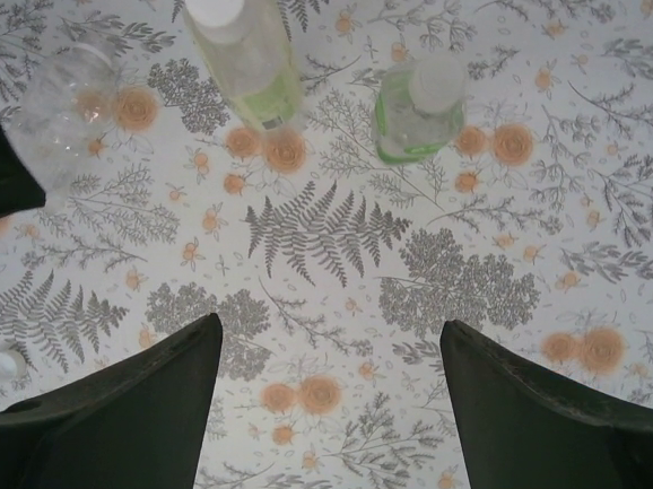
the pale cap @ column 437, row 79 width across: 3.3 cm
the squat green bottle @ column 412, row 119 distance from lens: 29.9 cm
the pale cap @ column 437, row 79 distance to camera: 26.2 cm
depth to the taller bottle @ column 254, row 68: 24.2 cm
